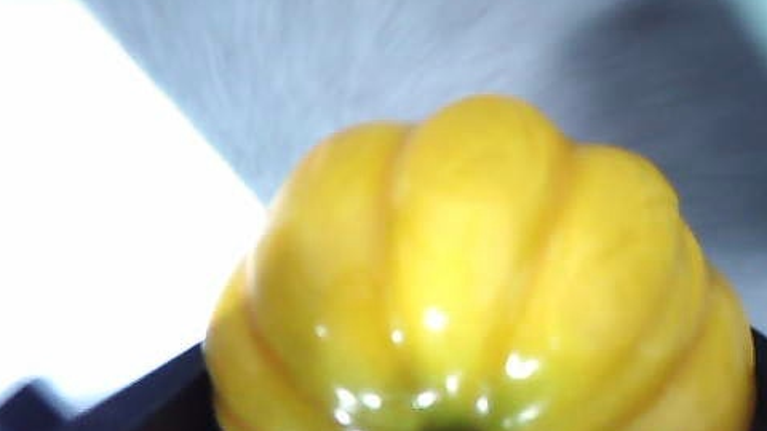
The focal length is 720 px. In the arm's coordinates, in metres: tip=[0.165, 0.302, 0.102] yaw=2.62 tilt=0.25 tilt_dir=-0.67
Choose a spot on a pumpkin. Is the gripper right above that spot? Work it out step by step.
Pumpkin: pixel (480, 316)
Going straight down, the gripper lands at: (480, 341)
Offset right in the picture ≈ 0.008 m
Offset up in the picture ≈ 0.028 m
Picture right, in the arm's axes = (cos(yaw), sin(yaw)) = (cos(2.62), sin(2.62)) = (-0.867, 0.498)
Picture up, in the arm's axes = (-sin(yaw), cos(yaw)) = (-0.498, -0.867)
Move = offset right × picture right + offset up × picture up = 0.008 × (-0.867, 0.498) + 0.028 × (-0.498, -0.867) = (-0.021, -0.020) m
Target = tip + move = (0.165, 0.302) + (-0.021, -0.020) = (0.144, 0.282) m
Distance to move = √((-0.021)² + (-0.020)²) = 0.029 m
Lined up (within 0.02 m)? 0.029 ≥ 0.02, so no
